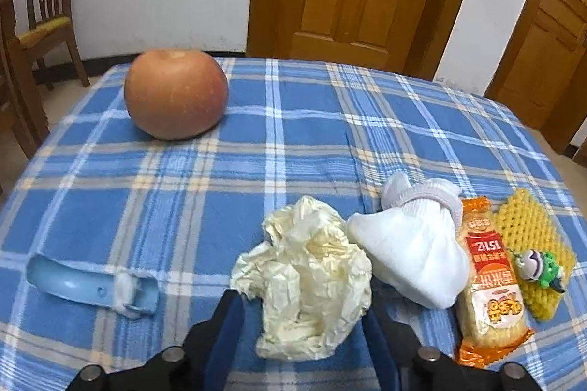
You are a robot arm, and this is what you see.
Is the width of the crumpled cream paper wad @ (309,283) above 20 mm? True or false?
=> true
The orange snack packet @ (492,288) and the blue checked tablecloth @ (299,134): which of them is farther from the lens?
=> the blue checked tablecloth
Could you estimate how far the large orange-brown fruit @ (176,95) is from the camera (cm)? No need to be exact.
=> roughly 16 cm
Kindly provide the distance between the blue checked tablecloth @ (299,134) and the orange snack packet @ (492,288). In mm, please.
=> roughly 167 mm
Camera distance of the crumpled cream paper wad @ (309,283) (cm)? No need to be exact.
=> roughly 10 cm
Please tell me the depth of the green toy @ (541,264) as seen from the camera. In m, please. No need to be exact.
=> roughly 0.14 m
